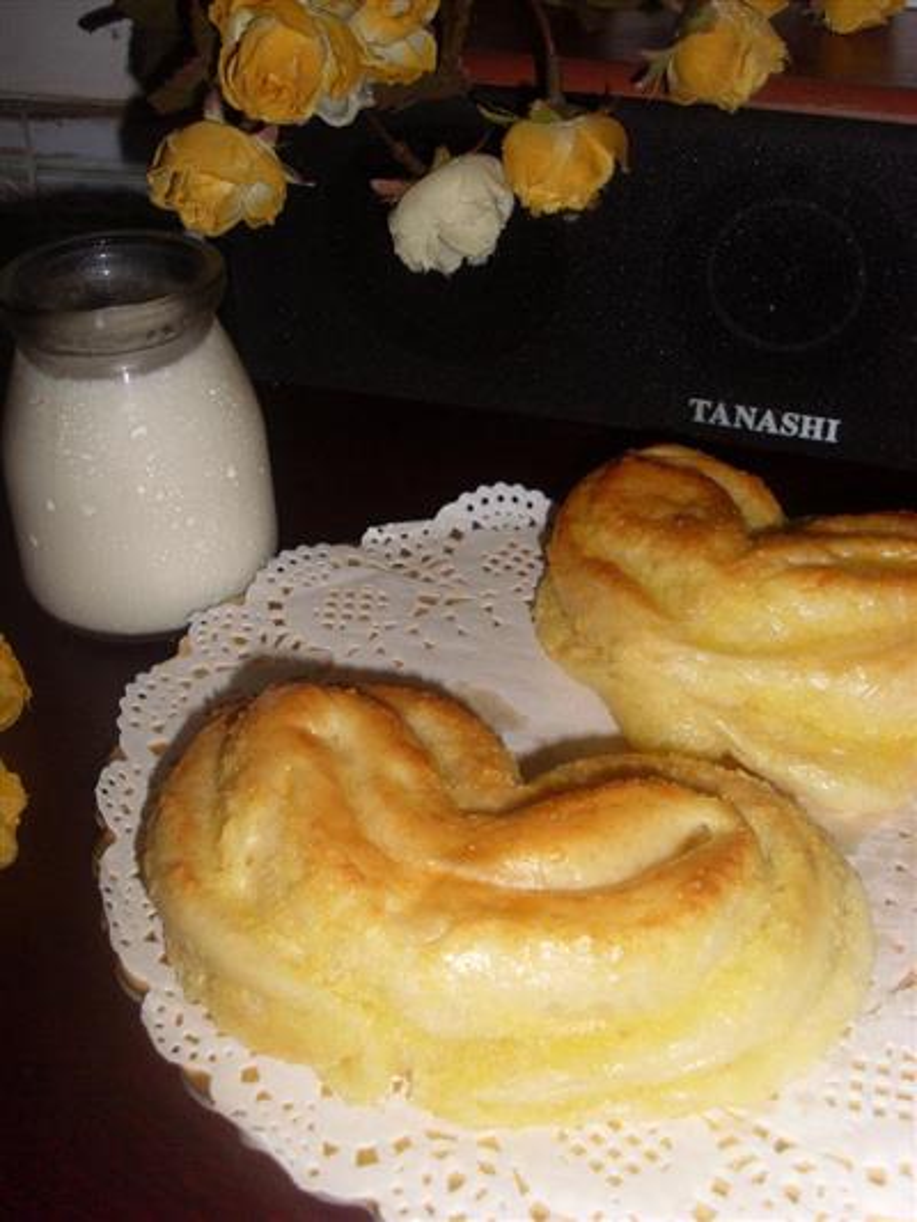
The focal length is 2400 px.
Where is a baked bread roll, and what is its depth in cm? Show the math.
Position in the image: (496, 911)
Endpoints: (145, 849), (860, 987)
Size in the image = sqrt((860 - 145)^2 + (987 - 849)^2) = 728 px
Physical size ≈ 14.9 cm
Distance = focal length * physical size / size in the image = 2400 * 14.9 / 728 = 49.1 cm
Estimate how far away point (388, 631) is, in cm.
61.2
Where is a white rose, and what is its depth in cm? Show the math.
Position in the image: (452, 214)
Endpoints: (402, 260), (503, 173)
Size in the image = sqrt((503 - 402)^2 + (260 - 173)^2) = 133 px
Physical size ≈ 3.5 cm
Distance = focal length * physical size / size in the image = 2400 * 3.5 / 133 = 63.2 cm
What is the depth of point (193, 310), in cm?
59.8
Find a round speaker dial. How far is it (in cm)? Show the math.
Position in the image: (787, 276)
Endpoints: (707, 271), (865, 278)
Size in the image = sqrt((865 - 707)^2 + (278 - 271)^2) = 158 px
Physical size ≈ 4.6 cm
Distance = focal length * physical size / size in the image = 2400 * 4.6 / 158 = 69.9 cm
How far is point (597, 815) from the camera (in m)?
0.49
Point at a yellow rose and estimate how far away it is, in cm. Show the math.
Position in the image: (216, 177)
Endpoints: (152, 163), (285, 193)
Size in the image = sqrt((285 - 152)^2 + (193 - 163)^2) = 136 px
Physical size ≈ 3.4 cm
Distance = focal length * physical size / size in the image = 2400 * 3.4 / 136 = 60.0 cm
